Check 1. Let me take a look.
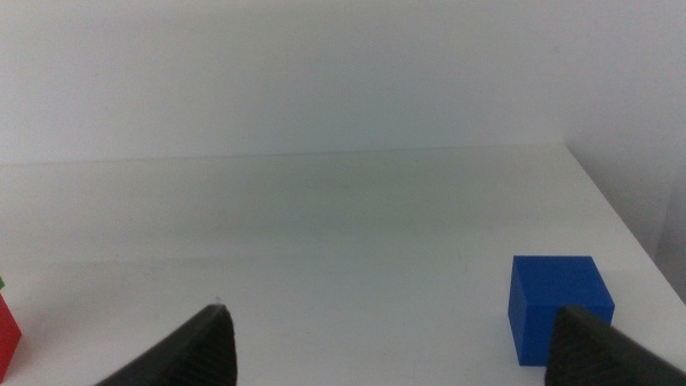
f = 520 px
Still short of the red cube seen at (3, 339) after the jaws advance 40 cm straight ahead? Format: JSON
{"estimate": false}
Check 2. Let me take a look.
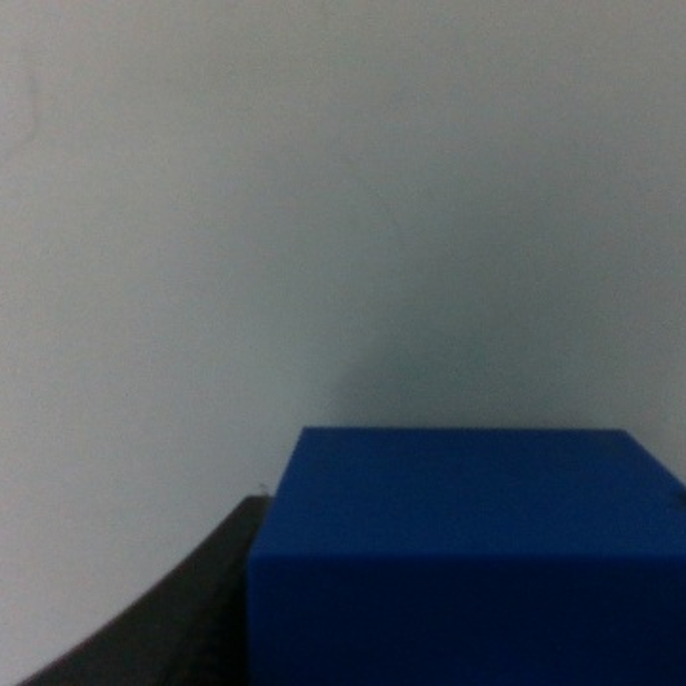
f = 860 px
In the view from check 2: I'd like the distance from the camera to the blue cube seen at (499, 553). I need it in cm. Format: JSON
{"estimate_cm": 9.7}
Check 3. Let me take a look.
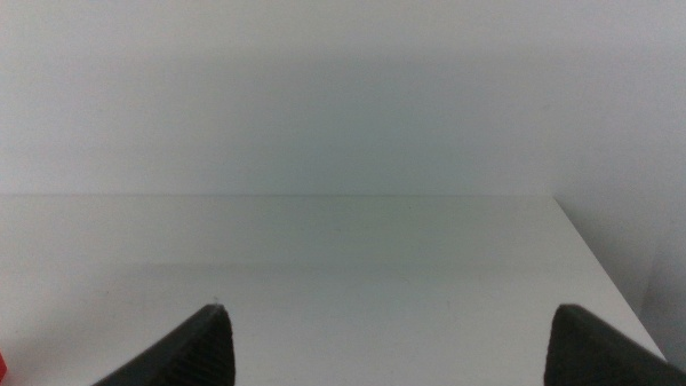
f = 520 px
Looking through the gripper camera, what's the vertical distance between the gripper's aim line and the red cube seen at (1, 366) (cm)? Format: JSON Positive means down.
{"down_cm": 16.6}
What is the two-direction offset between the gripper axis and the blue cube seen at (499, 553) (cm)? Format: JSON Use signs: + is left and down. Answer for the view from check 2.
{"left_cm": -0.1, "down_cm": -1.5}
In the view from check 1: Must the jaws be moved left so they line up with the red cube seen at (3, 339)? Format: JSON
{"estimate": true}
